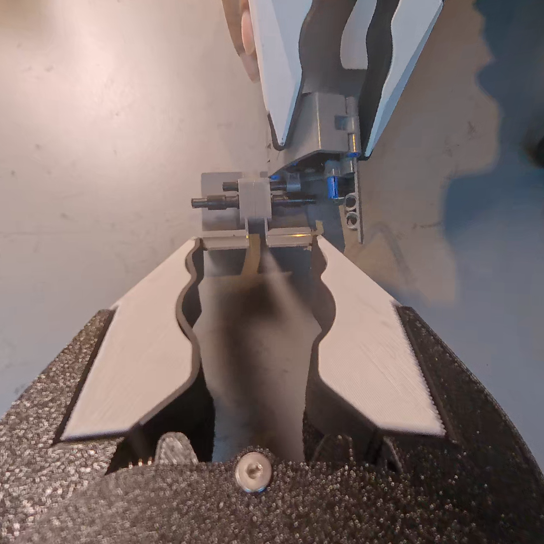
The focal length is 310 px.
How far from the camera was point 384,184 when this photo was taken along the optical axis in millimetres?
177

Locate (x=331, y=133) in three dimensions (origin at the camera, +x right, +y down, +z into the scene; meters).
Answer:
(0.025, -0.058, 0.132)

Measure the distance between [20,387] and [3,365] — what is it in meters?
0.014

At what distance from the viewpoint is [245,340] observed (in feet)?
0.497

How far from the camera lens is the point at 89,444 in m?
0.059

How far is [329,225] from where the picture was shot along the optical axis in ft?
0.555

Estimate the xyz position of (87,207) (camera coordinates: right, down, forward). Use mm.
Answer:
(-99, -34, 165)

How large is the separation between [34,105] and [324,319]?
0.207m

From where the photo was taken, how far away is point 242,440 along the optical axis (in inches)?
5.50

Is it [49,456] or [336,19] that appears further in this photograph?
[336,19]

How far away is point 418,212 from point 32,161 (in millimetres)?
215

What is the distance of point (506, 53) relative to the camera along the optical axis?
205 mm

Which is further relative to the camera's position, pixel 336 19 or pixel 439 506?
pixel 336 19

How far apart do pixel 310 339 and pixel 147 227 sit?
102 mm

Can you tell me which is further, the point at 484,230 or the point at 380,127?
the point at 484,230

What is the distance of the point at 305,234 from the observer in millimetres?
147

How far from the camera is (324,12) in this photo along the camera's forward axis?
0.683 feet
